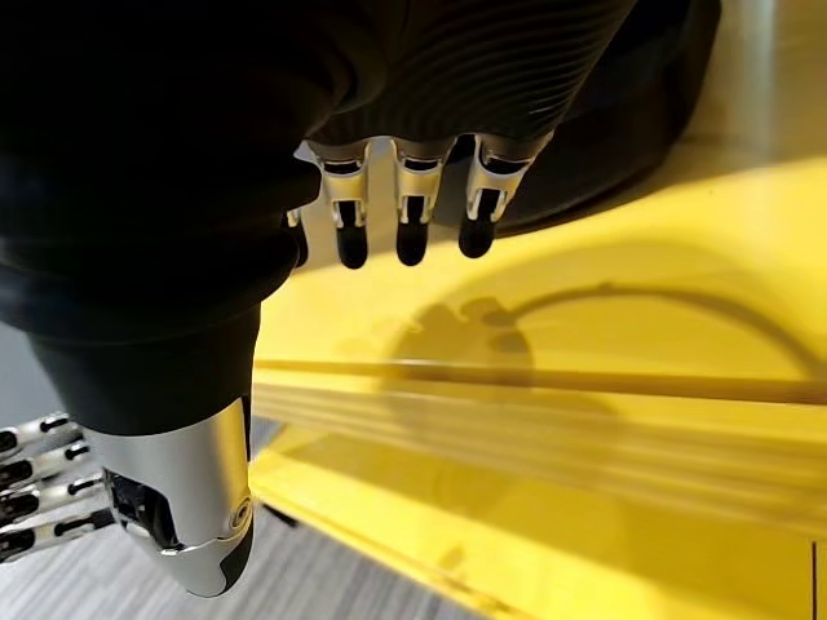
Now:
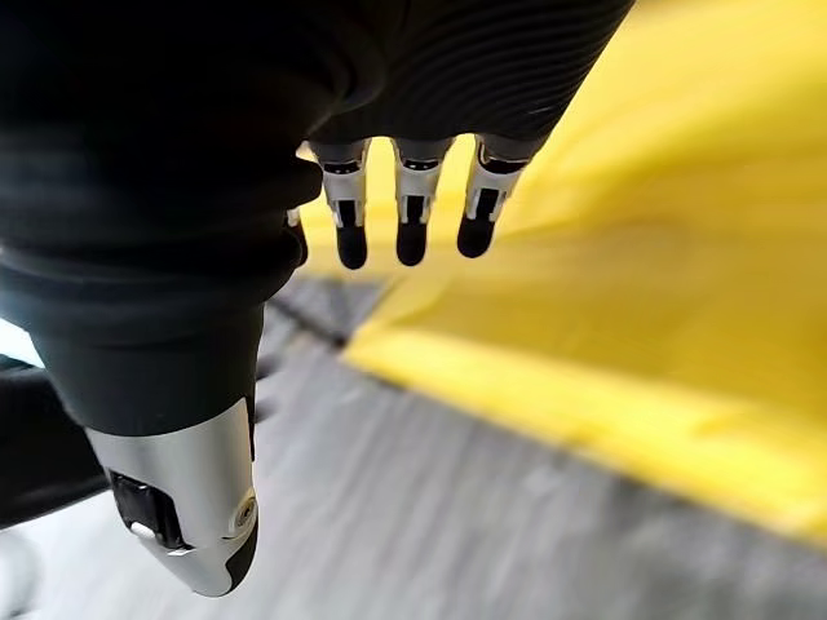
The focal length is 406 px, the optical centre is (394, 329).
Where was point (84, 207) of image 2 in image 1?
on the gripper
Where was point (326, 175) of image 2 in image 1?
on the gripper
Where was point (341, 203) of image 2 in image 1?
on the gripper
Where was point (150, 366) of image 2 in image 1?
on the gripper
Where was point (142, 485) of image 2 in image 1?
on the gripper
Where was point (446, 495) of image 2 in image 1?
out of view
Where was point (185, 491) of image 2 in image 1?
on the gripper
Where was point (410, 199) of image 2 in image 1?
on the gripper
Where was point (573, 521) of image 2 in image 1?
out of view
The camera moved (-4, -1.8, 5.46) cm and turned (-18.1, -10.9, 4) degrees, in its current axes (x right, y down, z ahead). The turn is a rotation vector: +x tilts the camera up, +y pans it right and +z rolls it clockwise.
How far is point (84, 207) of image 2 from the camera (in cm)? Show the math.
In image 1: it moves with the camera, so can't triangulate
Depth ≈ 4.6 cm
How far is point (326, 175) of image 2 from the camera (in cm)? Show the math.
In image 1: it moves with the camera, so can't triangulate
Depth ≈ 13.1 cm
